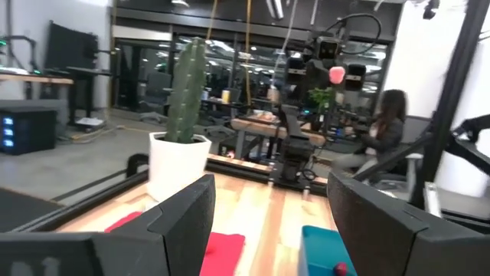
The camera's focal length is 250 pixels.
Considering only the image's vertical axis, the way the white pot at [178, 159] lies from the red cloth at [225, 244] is up.
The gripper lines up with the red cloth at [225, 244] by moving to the left.
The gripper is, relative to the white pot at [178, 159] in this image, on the right.
